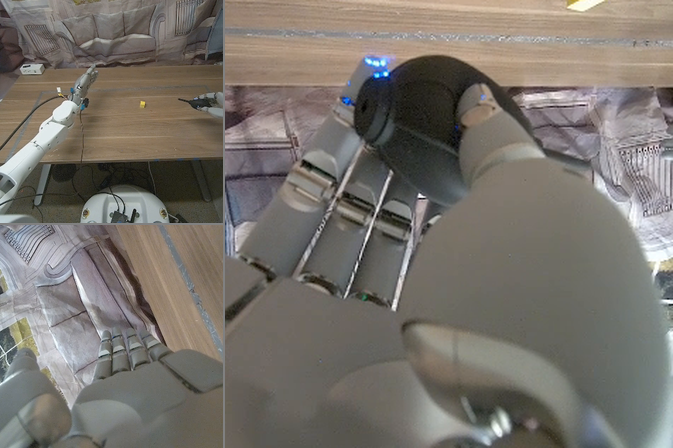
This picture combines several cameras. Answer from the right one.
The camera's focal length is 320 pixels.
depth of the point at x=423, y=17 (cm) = 37.6
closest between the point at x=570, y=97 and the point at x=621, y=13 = point at x=621, y=13
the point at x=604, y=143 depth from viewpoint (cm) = 89.2
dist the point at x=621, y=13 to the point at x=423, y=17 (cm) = 24.7
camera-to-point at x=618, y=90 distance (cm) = 89.5
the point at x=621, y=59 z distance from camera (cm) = 64.5
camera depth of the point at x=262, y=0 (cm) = 29.5
